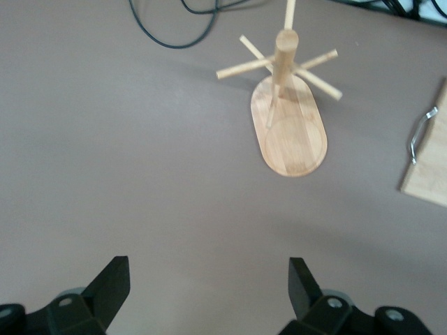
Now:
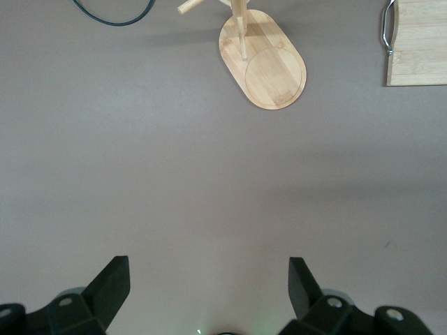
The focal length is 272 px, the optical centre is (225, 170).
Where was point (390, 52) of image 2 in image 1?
[413, 161]
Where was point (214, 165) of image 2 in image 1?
[208, 206]
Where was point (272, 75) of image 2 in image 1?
[293, 143]
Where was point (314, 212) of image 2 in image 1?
hidden
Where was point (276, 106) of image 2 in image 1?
[286, 172]
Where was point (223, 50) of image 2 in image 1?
[254, 103]
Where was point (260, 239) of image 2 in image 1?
[227, 292]
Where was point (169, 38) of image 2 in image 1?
[208, 73]
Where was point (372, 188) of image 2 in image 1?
[354, 284]
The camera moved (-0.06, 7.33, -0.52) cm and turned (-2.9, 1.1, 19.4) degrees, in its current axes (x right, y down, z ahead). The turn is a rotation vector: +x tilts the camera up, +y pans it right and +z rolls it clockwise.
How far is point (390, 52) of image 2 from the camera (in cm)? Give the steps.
Same point in image 1: (413, 161)
Lens distortion: small
Without the rotation = (413, 161) rotated by (2.9, -1.1, -19.4) degrees = (391, 87)
Shift in y = 87 - 52 = 35 px
Pixels from centre = 87 - 170 = -83 px
Depth = (focal length * move down - pixels from centre * move ahead) / shift = (272 * 7.33 - (-83) * (-0.52)) / 35 = (1993.76 - 43.16) / 35 = 1950.6 / 35 = 55.7 cm
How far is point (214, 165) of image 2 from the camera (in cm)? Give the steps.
Same point in image 1: (208, 206)
Lens distortion: small
Without the rotation = (208, 206) rotated by (2.9, -1.1, -19.4) degrees = (214, 197)
Shift in y = 197 - 165 = 32 px
Pixels from centre = 197 - 170 = 27 px
Depth = (focal length * move down - pixels from centre * move ahead) / shift = (272 * 7.33 - 27 * (-0.52)) / 32 = (1993.76 - (-14.04)) / 32 = 2007.8 / 32 = 62.7 cm
